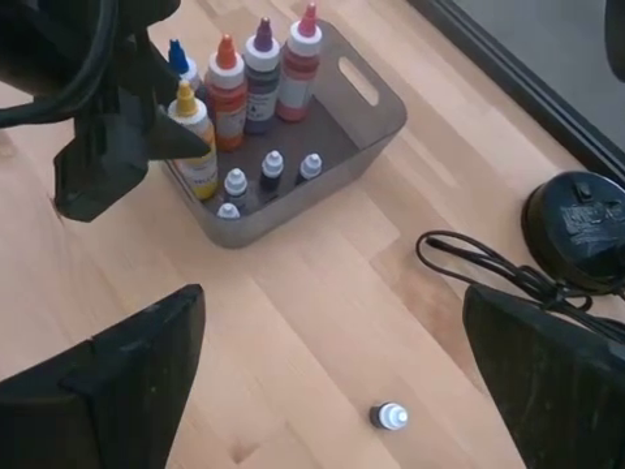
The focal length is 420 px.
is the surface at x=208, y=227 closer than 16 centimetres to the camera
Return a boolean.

false

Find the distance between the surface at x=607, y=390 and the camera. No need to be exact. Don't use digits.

seven centimetres

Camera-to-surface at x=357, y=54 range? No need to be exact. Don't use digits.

thirty-nine centimetres

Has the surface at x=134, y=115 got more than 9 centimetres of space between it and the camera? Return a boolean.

true

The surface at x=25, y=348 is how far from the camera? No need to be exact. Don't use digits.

thirty-two centimetres

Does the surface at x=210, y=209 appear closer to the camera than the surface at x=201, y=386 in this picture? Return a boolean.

false

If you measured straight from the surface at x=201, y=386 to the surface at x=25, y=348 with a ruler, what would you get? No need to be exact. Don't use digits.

fourteen centimetres

